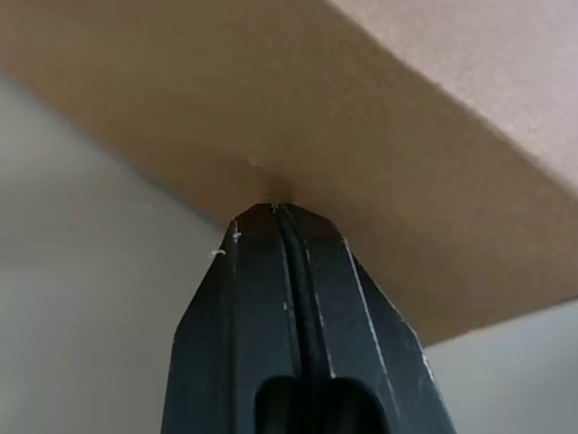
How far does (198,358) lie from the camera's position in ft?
0.197

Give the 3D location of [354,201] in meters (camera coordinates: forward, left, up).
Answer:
(0.087, -0.011, 0.003)

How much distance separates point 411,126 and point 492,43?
0.026 meters

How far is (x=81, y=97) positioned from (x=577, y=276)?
93mm

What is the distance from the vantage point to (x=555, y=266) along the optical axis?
0.276ft

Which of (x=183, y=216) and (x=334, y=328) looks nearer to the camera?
(x=334, y=328)

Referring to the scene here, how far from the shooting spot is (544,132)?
0.079 metres

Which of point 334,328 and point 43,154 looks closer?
point 334,328

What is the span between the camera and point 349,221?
9.0 centimetres

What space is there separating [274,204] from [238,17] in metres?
0.036

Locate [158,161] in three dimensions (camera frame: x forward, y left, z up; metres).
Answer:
(0.102, 0.027, 0.011)

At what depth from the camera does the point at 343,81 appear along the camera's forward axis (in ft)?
0.231

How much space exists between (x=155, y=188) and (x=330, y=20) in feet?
0.181

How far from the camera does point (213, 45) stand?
73 millimetres

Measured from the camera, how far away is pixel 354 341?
6.3cm

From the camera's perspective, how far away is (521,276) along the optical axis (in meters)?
0.088

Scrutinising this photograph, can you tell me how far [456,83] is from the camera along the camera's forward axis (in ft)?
0.237

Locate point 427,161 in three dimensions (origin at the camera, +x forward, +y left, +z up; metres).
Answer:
(0.077, -0.020, 0.008)

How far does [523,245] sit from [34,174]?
88 mm
